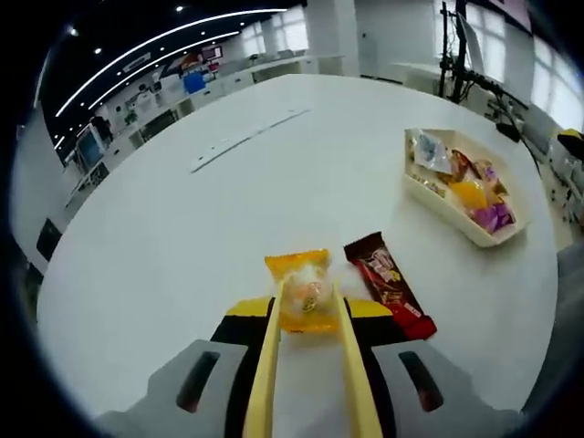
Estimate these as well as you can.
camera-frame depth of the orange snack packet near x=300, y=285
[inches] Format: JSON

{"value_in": 5.0}

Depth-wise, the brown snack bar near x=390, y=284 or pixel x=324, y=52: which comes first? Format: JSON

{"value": "brown snack bar near x=390, y=284"}

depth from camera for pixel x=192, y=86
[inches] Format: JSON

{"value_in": 59.6}

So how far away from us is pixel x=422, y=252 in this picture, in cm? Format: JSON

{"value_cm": 14.8}

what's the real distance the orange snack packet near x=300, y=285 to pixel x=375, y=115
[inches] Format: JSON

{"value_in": 14.4}

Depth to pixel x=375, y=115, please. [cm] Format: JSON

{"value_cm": 34.4}

